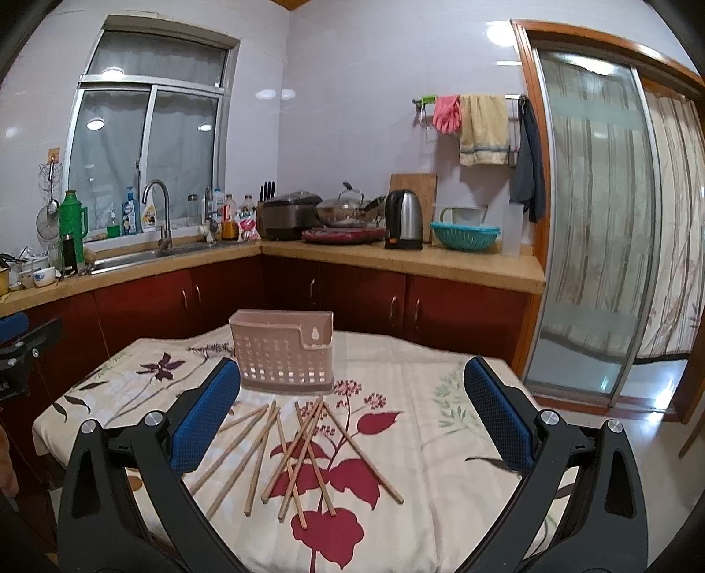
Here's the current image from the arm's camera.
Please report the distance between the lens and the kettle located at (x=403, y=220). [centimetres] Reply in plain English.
The kettle located at (x=403, y=220) has a depth from the camera of 96.4 centimetres.
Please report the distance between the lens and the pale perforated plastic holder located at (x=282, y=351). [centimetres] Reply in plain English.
The pale perforated plastic holder located at (x=282, y=351) has a depth from the camera of 45.6 centimetres.
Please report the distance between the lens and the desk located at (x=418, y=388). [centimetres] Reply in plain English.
The desk located at (x=418, y=388) has a depth from the camera of 50.0 centimetres.
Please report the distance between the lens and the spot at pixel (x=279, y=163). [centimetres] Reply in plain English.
The spot at pixel (x=279, y=163) has a depth from the camera of 182.7 centimetres.
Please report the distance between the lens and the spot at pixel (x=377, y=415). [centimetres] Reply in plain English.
The spot at pixel (x=377, y=415) has a depth from the camera of 43.0 centimetres.
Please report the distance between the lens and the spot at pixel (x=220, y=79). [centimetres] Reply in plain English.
The spot at pixel (x=220, y=79) has a depth from the camera of 140.8 centimetres.
